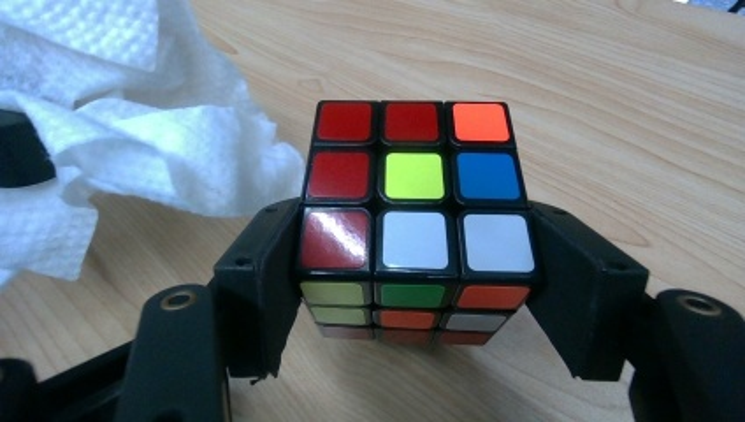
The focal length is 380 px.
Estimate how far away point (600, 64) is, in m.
0.226
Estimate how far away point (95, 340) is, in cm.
16.6
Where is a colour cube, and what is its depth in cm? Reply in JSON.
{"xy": [417, 266], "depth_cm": 7.4}
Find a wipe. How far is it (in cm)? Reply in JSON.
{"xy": [157, 130], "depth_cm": 11.0}
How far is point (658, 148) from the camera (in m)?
0.188
